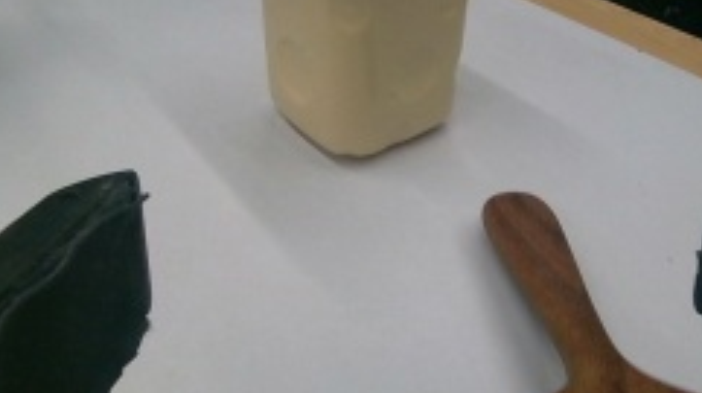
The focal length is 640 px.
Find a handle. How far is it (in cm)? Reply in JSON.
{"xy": [517, 216], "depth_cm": 25.8}
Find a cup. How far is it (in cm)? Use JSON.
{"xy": [394, 50], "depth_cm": 28.8}
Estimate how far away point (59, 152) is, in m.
0.321
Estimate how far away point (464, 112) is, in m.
0.365
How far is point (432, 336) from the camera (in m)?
0.237
